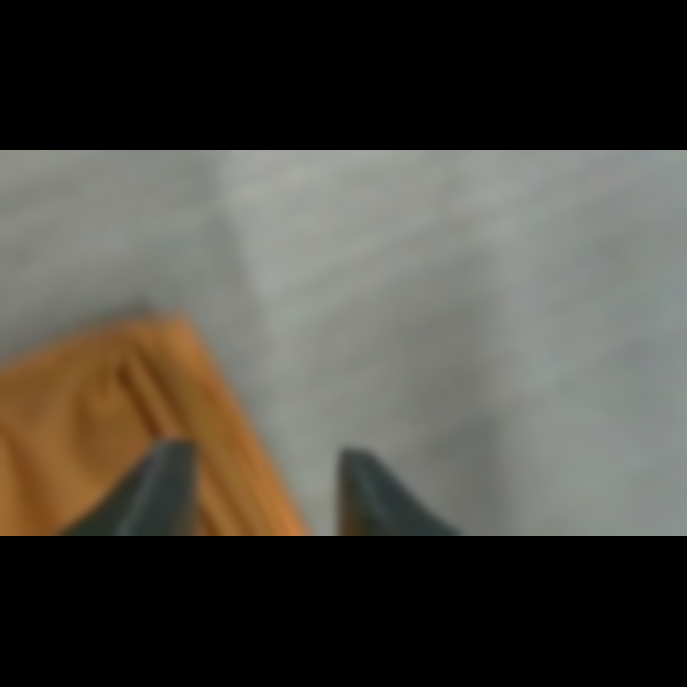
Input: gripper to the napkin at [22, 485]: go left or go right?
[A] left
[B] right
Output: [A]
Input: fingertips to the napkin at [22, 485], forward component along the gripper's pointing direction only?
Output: 20 mm
